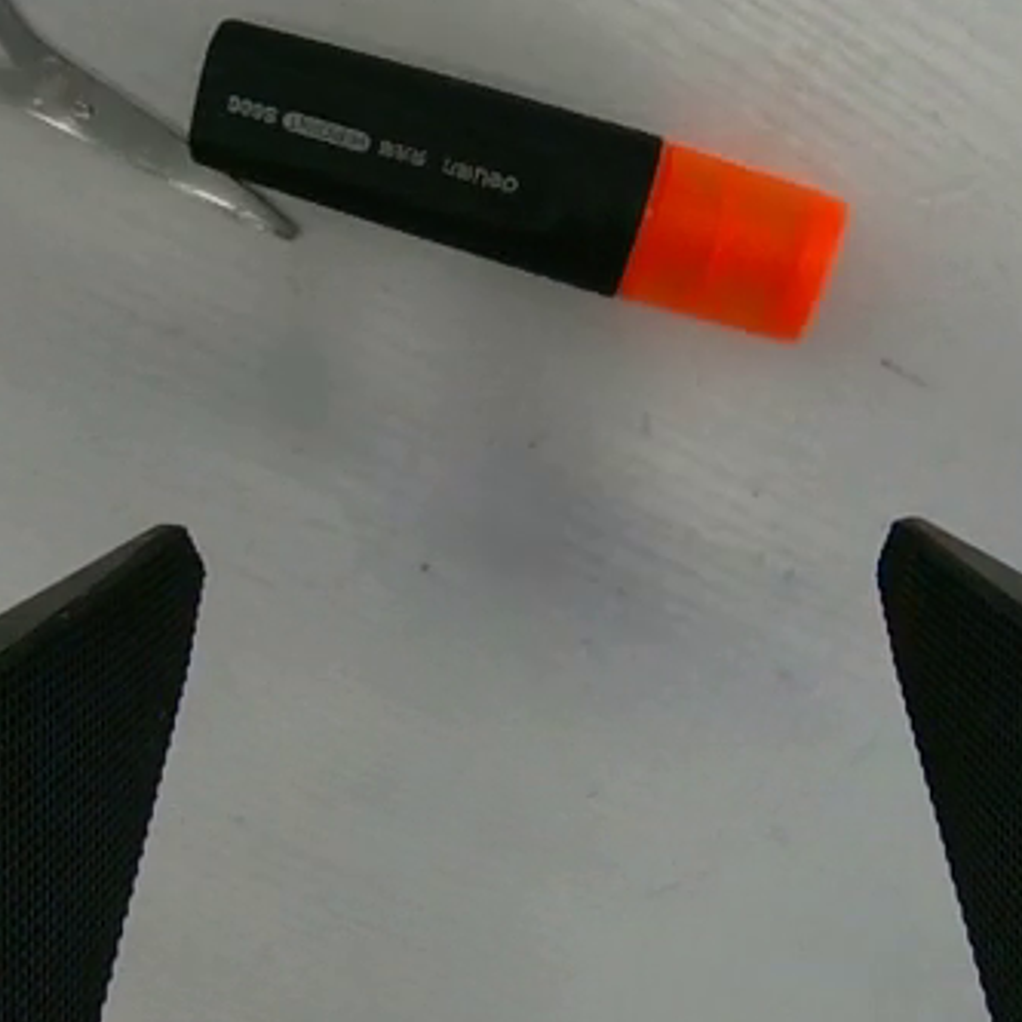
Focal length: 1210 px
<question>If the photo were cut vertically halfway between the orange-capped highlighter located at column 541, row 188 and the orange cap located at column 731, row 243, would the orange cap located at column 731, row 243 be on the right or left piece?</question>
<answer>Right.</answer>
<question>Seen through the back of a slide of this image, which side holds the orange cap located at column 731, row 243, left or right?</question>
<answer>Left.</answer>
